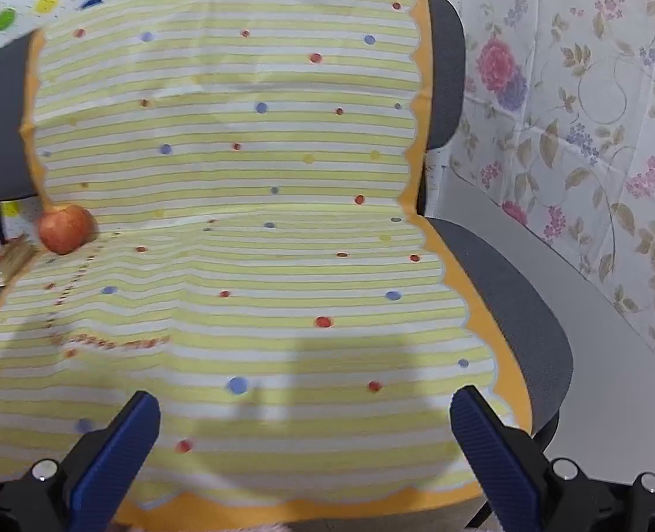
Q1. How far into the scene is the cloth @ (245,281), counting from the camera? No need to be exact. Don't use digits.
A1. fourteen inches

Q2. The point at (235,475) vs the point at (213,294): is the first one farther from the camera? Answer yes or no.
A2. no

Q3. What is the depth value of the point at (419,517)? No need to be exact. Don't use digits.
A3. twenty-two inches

